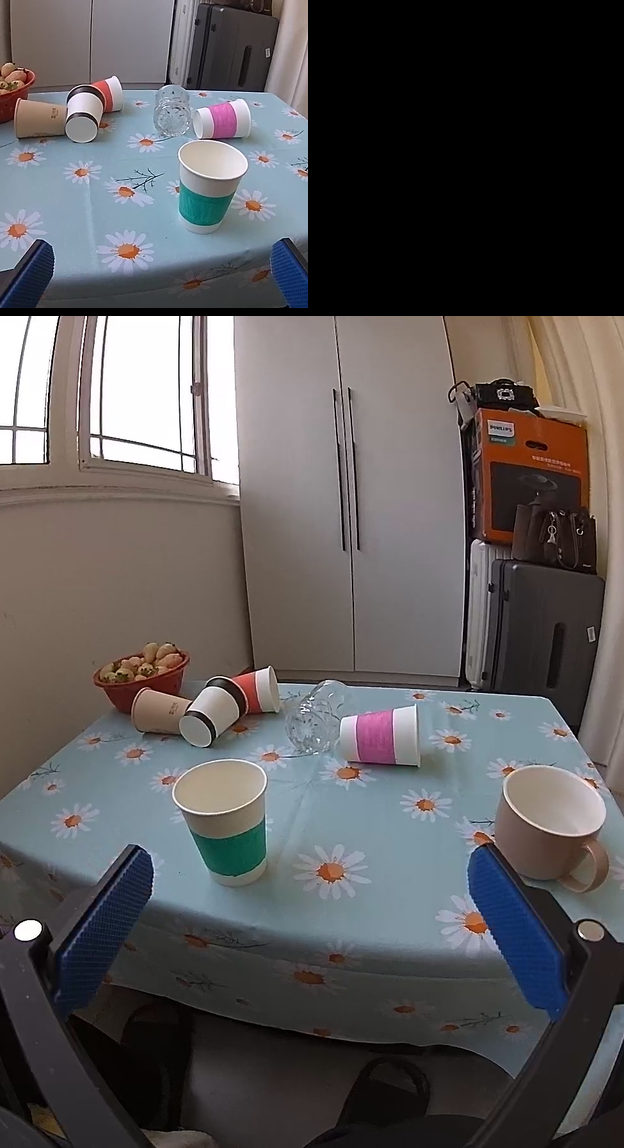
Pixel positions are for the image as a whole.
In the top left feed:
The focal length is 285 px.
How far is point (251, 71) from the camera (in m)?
1.402
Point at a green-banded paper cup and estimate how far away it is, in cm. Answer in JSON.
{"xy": [209, 193], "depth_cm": 28.7}
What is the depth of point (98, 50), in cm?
164.2
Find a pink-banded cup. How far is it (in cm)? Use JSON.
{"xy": [221, 118], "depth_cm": 48.8}
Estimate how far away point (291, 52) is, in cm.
126.5
